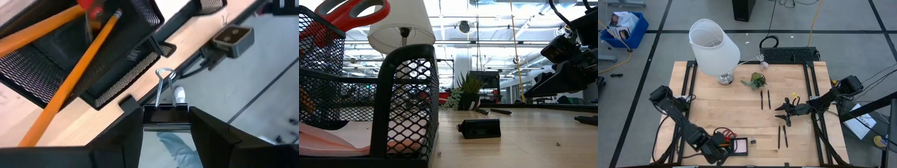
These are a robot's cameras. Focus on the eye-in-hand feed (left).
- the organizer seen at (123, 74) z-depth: 0.211 metres
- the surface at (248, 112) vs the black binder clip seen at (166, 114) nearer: The black binder clip seen at (166, 114)
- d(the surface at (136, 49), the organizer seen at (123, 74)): 0.038 metres
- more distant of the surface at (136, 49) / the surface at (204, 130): The surface at (136, 49)
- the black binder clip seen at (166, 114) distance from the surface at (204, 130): 0.028 metres
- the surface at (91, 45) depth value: 0.133 metres
